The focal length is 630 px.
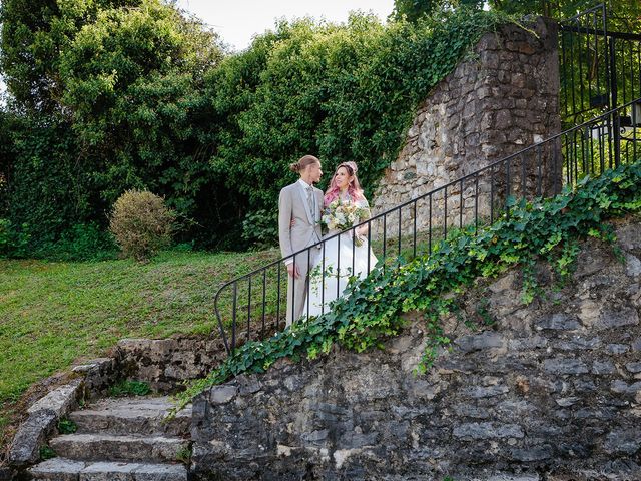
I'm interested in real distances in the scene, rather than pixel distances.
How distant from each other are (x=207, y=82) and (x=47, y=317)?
791cm

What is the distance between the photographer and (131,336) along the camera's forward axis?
23.8 ft

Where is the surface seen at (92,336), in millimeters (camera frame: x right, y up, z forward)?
(-2698, -1133, 7410)

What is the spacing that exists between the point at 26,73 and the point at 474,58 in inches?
437

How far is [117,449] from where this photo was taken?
5445mm

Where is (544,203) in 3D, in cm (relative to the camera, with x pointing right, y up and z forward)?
(175, 29, 488)

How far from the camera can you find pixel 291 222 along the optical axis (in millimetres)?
6105

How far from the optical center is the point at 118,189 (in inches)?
555

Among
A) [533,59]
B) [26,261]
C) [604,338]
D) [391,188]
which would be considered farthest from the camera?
[26,261]

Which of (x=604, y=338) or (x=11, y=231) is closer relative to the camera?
(x=604, y=338)

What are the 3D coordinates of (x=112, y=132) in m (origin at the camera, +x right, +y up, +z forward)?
(-4.74, 2.46, 14.28)

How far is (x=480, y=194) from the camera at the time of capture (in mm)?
8258

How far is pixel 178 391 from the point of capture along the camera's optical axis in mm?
6559

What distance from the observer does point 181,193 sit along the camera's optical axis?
14.4 metres

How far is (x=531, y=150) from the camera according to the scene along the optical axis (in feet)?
27.2

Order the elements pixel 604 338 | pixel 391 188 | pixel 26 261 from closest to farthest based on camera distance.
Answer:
1. pixel 604 338
2. pixel 391 188
3. pixel 26 261

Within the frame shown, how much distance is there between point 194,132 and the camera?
1428cm

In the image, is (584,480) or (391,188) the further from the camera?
(391,188)

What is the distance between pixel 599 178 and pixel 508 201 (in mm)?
690

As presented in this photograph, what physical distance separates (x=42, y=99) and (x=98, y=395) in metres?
11.3

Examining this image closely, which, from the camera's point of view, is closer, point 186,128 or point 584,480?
point 584,480

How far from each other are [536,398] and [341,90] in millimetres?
7066

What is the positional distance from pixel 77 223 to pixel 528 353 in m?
12.3
